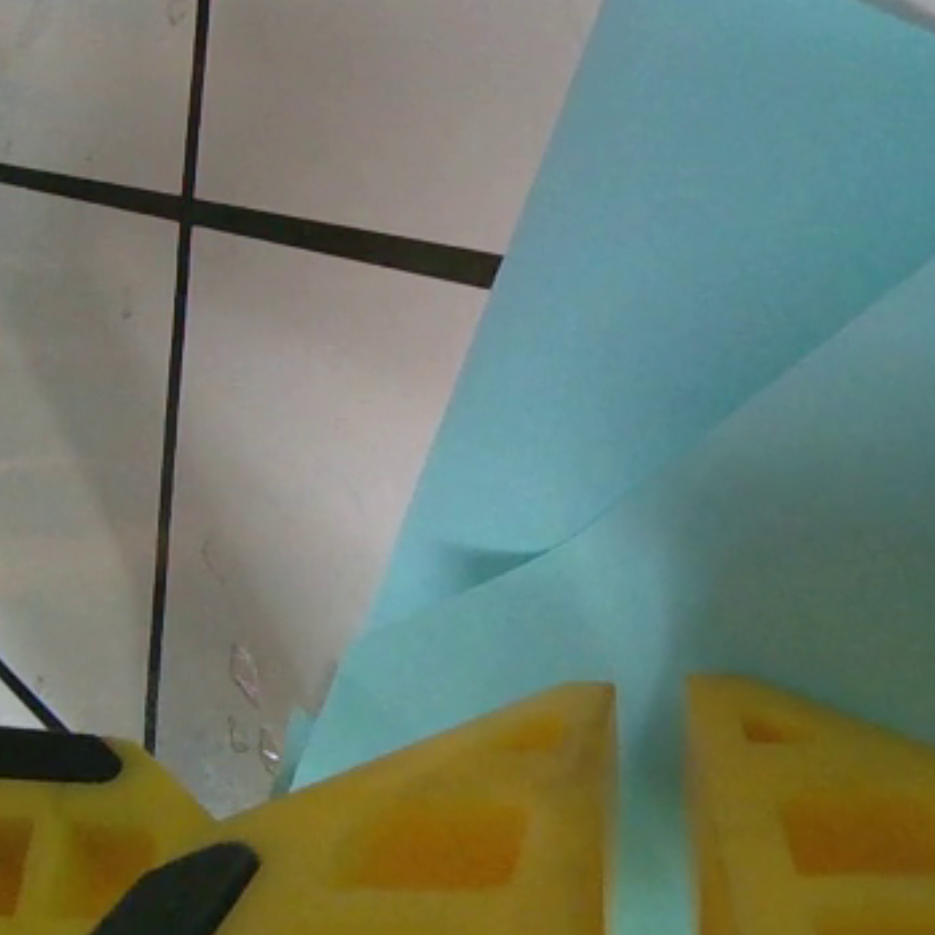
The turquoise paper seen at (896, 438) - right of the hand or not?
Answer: Yep.
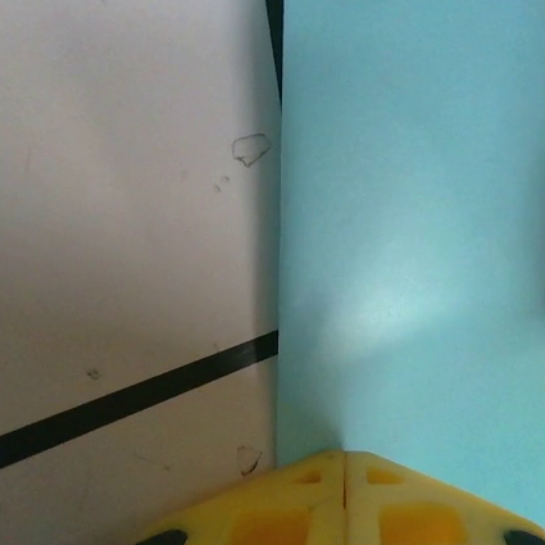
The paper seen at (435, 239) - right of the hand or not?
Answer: Yep.
